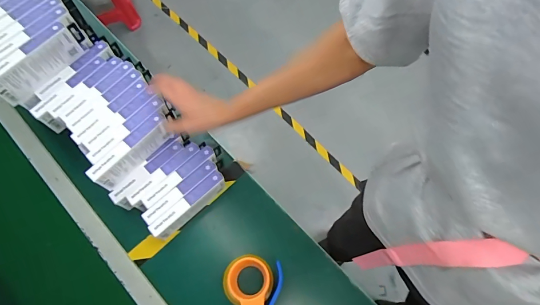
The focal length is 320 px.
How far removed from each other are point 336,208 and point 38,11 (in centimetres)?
136.5

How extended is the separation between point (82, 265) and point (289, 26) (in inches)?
75.22

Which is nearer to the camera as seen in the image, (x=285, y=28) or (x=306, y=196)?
(x=306, y=196)

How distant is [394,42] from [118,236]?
660 millimetres

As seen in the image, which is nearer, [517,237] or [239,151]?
[517,237]

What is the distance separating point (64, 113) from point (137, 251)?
0.313m

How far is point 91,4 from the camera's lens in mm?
1864

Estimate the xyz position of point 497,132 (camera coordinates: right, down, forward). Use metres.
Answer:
(0.178, -0.016, 0.252)

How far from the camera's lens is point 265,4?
7.288 ft

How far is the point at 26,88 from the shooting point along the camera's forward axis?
0.625 metres

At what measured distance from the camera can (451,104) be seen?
0.269 meters

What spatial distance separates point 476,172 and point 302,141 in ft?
4.572

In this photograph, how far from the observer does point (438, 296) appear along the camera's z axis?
0.469 metres

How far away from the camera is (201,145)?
0.701 meters

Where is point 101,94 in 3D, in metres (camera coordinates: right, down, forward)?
(-0.338, -0.116, 0.647)

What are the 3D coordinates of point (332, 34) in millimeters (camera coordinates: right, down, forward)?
(88, -168, 458)

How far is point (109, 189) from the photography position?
64.8 centimetres

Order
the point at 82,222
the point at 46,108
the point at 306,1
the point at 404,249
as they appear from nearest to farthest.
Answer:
the point at 404,249 → the point at 46,108 → the point at 82,222 → the point at 306,1

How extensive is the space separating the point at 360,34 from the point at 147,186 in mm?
494

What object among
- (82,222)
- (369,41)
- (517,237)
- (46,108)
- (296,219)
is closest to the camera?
(517,237)

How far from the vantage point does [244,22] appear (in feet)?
7.569

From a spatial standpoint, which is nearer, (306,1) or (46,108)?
(46,108)

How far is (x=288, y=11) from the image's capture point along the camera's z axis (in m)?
2.216
